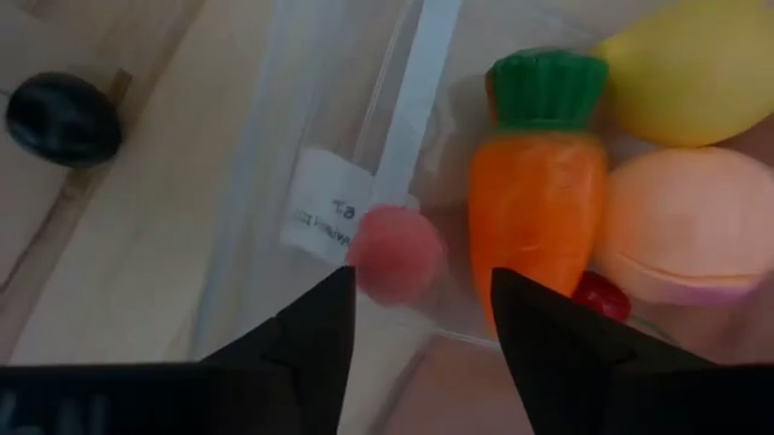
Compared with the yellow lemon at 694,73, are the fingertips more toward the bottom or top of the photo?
Bottom

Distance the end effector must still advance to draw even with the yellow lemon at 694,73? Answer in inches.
0.7

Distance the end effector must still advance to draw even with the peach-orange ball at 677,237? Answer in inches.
0.4

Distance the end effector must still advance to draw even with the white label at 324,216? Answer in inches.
1.4

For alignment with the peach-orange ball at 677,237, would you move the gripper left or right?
right

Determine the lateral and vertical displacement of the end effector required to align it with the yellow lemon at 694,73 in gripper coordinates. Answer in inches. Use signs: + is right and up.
2.9, 2.3

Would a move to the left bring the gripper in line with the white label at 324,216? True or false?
True

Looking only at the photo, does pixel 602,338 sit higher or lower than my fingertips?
Lower

